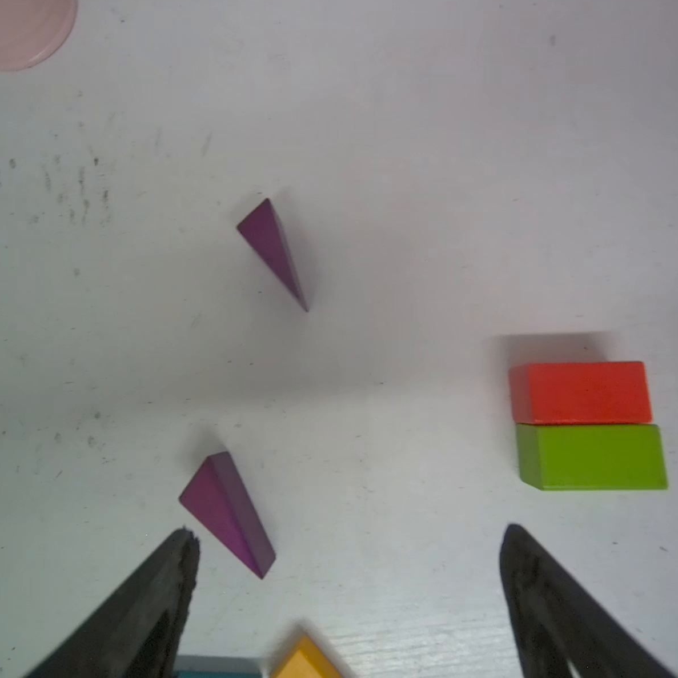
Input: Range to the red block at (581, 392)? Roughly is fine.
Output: Its depth is about 0.20 m.
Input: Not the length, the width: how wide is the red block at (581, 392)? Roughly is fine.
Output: About 0.03 m.
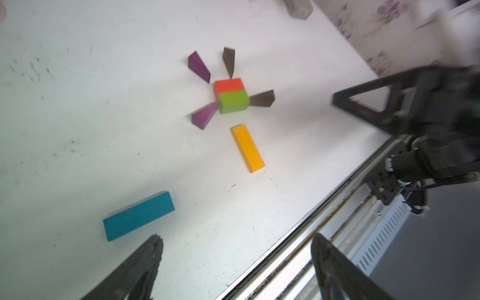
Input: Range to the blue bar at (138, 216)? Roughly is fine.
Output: Its depth is about 0.24 m.
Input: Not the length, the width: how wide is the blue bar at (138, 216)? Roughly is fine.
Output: About 0.03 m.
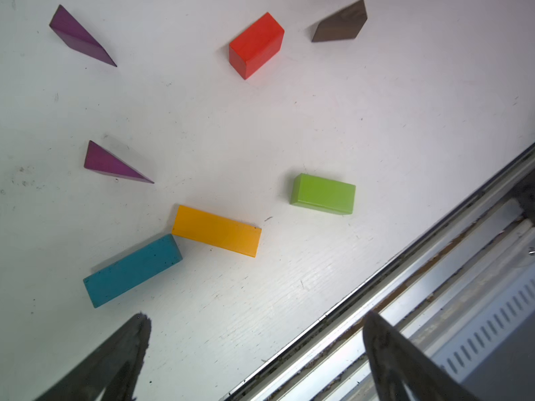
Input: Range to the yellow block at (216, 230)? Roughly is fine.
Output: Its depth is about 0.23 m.
